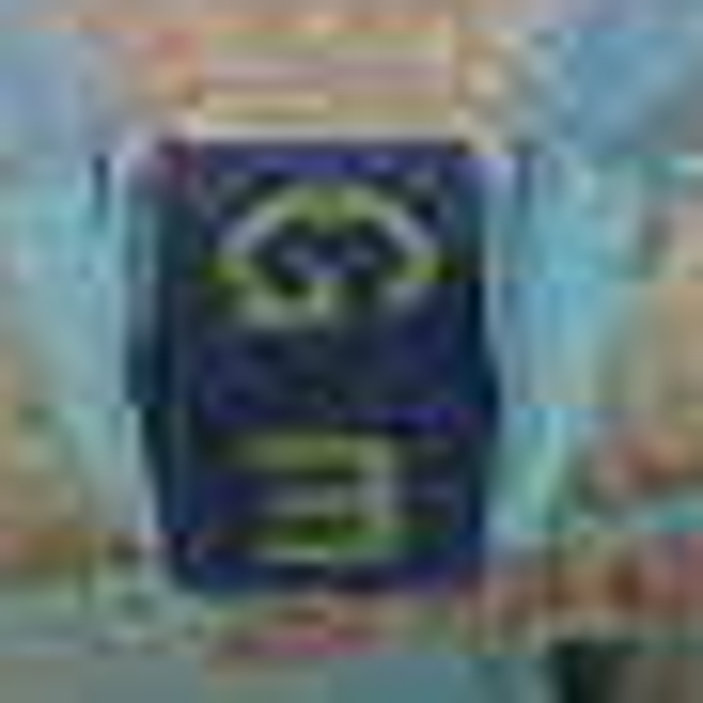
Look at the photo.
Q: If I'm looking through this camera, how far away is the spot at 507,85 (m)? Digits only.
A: 0.255
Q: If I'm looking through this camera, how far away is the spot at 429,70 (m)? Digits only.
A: 0.255
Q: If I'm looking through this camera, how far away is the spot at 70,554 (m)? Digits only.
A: 0.206
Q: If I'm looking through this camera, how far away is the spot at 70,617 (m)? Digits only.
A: 0.216
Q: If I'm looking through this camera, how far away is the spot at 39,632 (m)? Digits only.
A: 0.218
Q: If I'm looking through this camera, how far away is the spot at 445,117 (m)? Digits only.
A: 0.249
